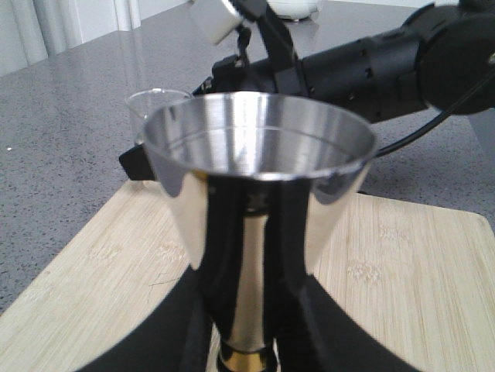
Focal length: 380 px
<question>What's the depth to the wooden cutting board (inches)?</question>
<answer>9.2 in.</answer>
